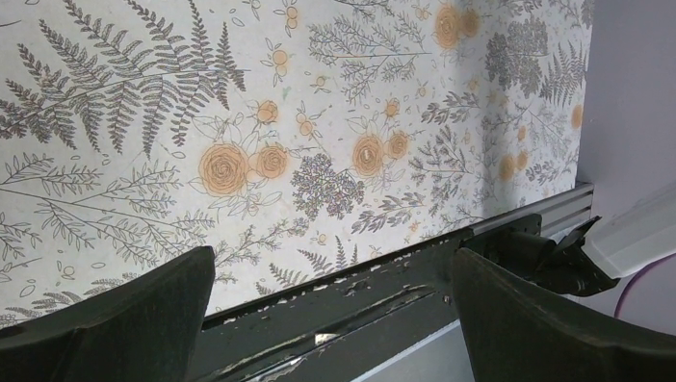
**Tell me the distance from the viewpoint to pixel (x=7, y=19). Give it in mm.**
Estimated at 224 millimeters.

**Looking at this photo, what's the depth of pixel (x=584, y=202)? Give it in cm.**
That's 74.7 centimeters.

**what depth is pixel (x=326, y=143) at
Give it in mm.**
Close to 370 millimeters.

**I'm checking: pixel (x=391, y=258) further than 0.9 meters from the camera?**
no

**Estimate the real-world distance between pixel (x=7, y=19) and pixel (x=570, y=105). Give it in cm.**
Best guess: 70.2 centimeters.

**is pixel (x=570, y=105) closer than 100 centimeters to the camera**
yes

